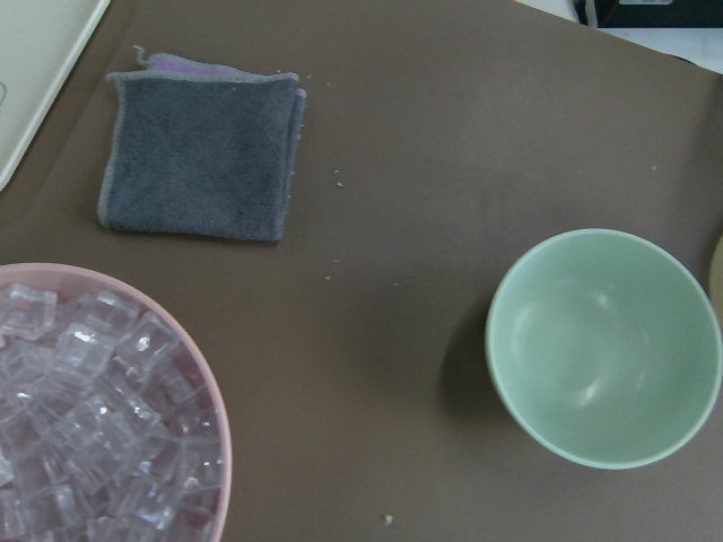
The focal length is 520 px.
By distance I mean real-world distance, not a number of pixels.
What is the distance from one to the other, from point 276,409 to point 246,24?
0.932ft

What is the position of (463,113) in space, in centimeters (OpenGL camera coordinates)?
(7.4, 11.5, -38.5)

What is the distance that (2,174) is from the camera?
351 mm

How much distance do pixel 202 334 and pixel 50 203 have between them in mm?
143

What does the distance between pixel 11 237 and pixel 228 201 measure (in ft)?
0.495

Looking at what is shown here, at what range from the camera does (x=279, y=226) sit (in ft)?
1.144

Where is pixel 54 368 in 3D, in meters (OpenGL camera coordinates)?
(-0.160, -0.052, -0.271)

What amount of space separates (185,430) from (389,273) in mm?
162

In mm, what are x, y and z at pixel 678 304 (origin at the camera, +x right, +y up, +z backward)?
(188, -21, -310)

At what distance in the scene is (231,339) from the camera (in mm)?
344

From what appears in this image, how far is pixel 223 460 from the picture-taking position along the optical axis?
0.237m

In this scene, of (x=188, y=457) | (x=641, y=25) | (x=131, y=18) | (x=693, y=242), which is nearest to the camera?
(x=188, y=457)

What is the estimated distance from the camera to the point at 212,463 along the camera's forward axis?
9.88 inches

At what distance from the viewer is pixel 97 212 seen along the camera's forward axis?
0.361 metres

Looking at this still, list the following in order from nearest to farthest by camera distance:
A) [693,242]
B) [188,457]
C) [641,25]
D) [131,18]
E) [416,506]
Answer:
[188,457]
[416,506]
[693,242]
[131,18]
[641,25]

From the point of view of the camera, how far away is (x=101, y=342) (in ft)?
0.866

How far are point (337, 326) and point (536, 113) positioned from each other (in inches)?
8.46

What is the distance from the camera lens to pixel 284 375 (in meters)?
0.340

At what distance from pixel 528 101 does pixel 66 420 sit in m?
0.364

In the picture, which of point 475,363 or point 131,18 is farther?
point 131,18

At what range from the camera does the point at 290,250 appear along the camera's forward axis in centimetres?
35.9

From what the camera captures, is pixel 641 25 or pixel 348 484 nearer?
pixel 348 484

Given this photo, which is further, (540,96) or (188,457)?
(540,96)
